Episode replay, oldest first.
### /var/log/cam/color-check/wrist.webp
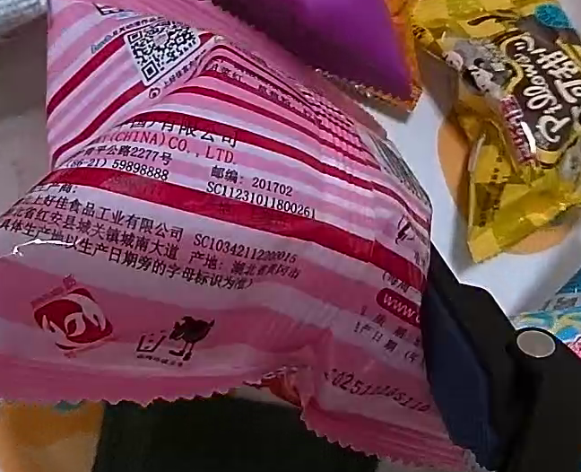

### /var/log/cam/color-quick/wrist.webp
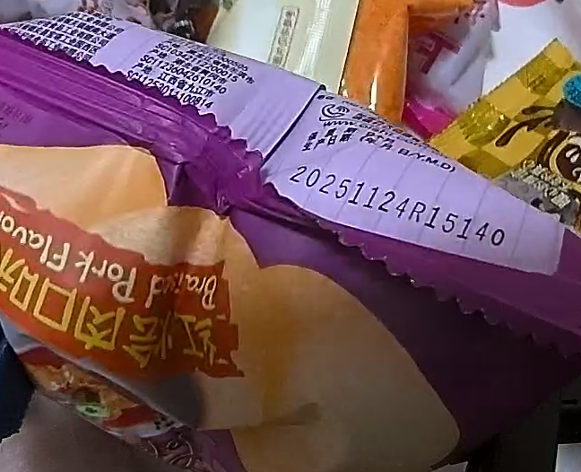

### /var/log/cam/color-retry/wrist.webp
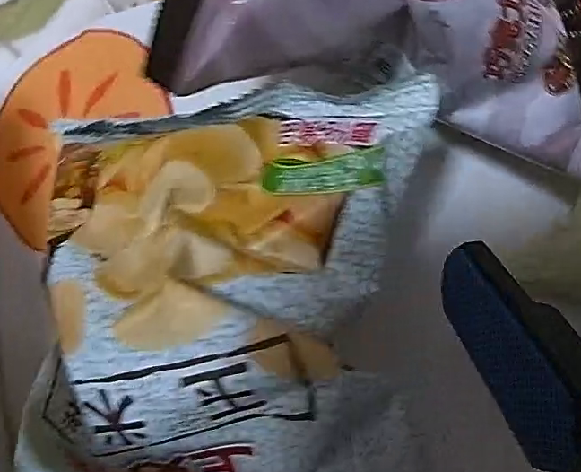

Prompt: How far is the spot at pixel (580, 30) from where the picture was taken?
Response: 12.6 cm

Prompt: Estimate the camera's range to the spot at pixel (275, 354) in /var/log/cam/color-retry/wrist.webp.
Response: 9.7 cm

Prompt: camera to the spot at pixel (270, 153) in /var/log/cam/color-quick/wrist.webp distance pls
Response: 7.2 cm

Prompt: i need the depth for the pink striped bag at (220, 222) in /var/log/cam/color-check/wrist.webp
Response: 7.5 cm

